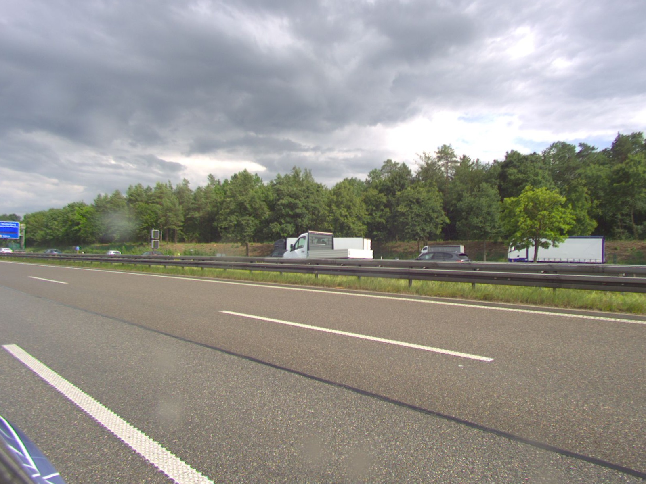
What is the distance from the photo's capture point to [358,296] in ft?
38.9

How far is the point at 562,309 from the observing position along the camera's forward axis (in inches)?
335

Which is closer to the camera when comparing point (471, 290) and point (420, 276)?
point (471, 290)

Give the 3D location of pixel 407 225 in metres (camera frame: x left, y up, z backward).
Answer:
(-12.80, 2.38, -59.92)

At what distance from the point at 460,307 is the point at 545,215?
99.7 feet

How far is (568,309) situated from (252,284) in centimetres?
1121

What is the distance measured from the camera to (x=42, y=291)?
1458 cm

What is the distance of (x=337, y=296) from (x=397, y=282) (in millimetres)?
3970

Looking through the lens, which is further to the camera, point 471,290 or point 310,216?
point 310,216

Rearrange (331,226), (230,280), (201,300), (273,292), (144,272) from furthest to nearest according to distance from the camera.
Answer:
(331,226)
(144,272)
(230,280)
(273,292)
(201,300)

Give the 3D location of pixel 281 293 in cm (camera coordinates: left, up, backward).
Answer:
(124, -152, -1222)

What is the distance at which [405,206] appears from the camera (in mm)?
60889

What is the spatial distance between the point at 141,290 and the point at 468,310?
36.3 feet

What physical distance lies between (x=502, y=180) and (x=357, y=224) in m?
24.3

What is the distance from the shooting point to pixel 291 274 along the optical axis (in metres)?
16.3

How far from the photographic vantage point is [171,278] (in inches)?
745

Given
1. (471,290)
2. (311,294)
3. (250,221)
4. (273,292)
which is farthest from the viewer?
(250,221)

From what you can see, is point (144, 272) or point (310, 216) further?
point (310, 216)

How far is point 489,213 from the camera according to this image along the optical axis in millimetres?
54092

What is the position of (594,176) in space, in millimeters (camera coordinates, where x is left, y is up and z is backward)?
(-40849, 9623, -59029)

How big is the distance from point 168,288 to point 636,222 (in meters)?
81.7

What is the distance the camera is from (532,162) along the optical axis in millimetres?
61198

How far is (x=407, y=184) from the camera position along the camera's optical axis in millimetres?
74410
